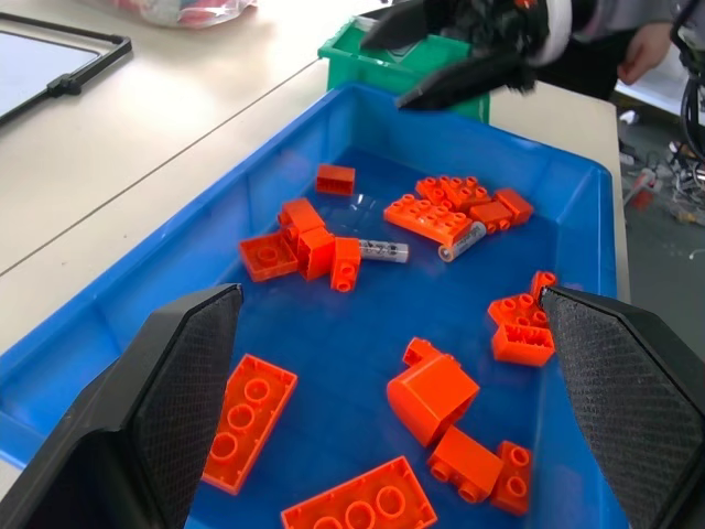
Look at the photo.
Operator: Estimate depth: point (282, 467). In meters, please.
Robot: 0.195 meters
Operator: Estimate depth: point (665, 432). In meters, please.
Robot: 0.061 meters
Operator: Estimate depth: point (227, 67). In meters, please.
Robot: 0.487 meters
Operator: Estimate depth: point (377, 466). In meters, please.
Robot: 0.202 meters
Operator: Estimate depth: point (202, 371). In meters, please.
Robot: 0.076 meters
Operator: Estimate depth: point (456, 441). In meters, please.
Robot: 0.203 meters
